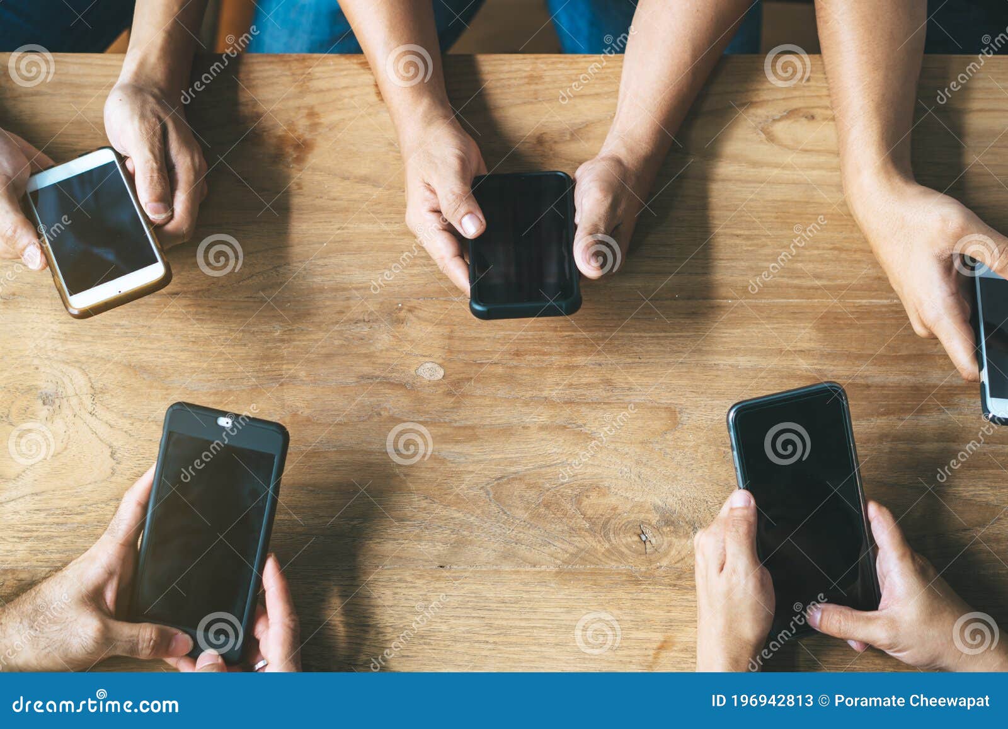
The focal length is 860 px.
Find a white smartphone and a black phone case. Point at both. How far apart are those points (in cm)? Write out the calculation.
White smartphone: at (96, 234), depth: about 59.2 cm
Black phone case: at (263, 537), depth: about 55.7 cm
Gap in the image plane: about 23.7 cm
Depth gap = 59.2 - 55.7 = 3.5 cm
Straight-line distance = sqrt(gap in the image plane^2 + depth gap^2) = sqrt(23.7^2 + 3.5^2) = 24.0 cm
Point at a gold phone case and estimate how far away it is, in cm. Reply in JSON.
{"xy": [118, 297], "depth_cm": 58.5}
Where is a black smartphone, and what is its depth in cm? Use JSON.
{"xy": [210, 525], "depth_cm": 56.1}
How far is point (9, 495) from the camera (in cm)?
58.1
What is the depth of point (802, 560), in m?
0.56
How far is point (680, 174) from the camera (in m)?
0.64
